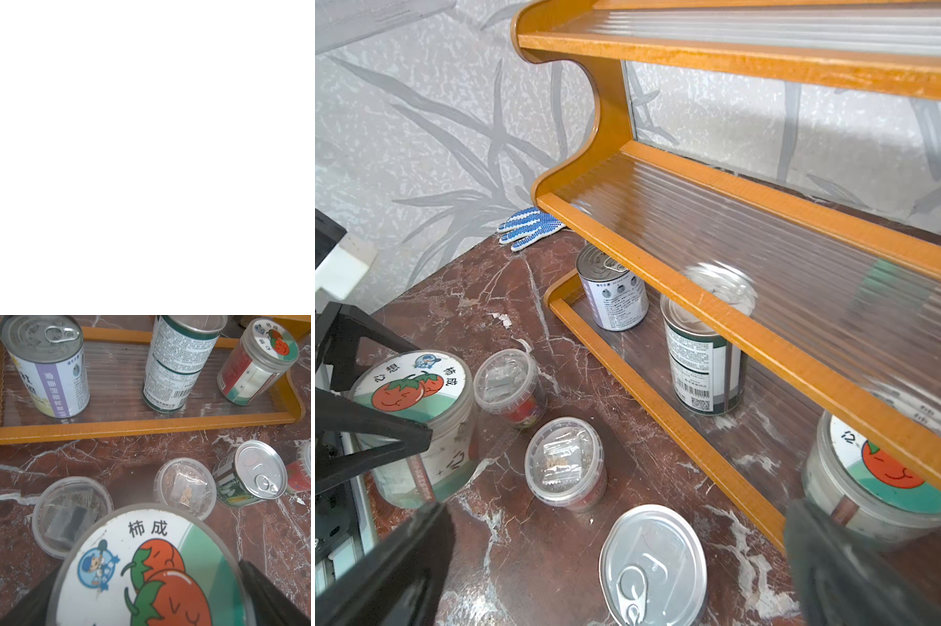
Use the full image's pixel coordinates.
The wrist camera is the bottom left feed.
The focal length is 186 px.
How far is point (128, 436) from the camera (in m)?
0.279
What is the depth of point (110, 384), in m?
0.300
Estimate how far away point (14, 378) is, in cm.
26.6
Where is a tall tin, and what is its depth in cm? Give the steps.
Pixel: (179, 360)
Edge pixels: (148, 352), (205, 364)
Apparent size = √((205 - 148)² + (364 - 352)²) = 58 px
Real size ≈ 6.9 cm
Distance = focal length × real size / apparent size = 186 × 6.9 / 58 = 22.1 cm
